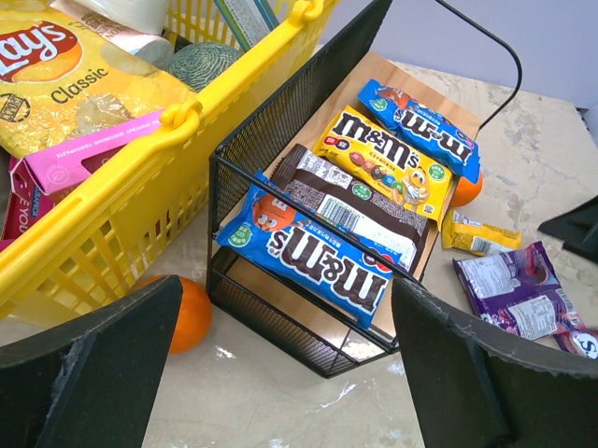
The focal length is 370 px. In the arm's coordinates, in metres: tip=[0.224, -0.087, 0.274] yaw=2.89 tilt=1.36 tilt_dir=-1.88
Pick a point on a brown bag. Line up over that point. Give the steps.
Brown bag: pixel (355, 210)
Spot straight below the gripper: (229, 374)
Offset right in the picture ~ 0.071 m
Offset up in the picture ~ 0.097 m
Picture right, in the arm's axes = (cos(yaw), sin(yaw)) = (cos(2.89), sin(2.89)) = (-0.969, 0.249)
Picture up, in the arm's axes = (-sin(yaw), cos(yaw)) = (-0.249, -0.969)
Move = offset right * picture right + offset up * picture up = 0.071 * (-0.969, 0.249) + 0.097 * (-0.249, -0.969) = (-0.093, -0.076) m
Target = tip + move = (0.224, -0.087) + (-0.093, -0.076) = (0.131, -0.163) m
Length of the move = sqrt((-0.093)**2 + (-0.076)**2) = 0.120 m
Lined up before moving (within 0.02 m)? 0.120 >= 0.02, so no
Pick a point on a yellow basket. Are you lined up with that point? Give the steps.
Yellow basket: pixel (177, 122)
Spot straight below the gripper: (229, 374)
Offset right in the picture ~ -0.058 m
Offset up in the picture ~ 0.097 m
Picture right, in the arm's axes = (cos(yaw), sin(yaw)) = (cos(2.89), sin(2.89)) = (-0.969, 0.249)
Picture up, in the arm's axes = (-sin(yaw), cos(yaw)) = (-0.249, -0.969)
Move = offset right * picture right + offset up * picture up = -0.058 * (-0.969, 0.249) + 0.097 * (-0.249, -0.969) = (0.032, -0.108) m
Target = tip + move = (0.224, -0.087) + (0.032, -0.108) = (0.256, -0.195) m
Length of the move = sqrt(0.032**2 + (-0.108)**2) = 0.113 m
Lined up (within 0.02 m)? 0.113 >= 0.02, so no
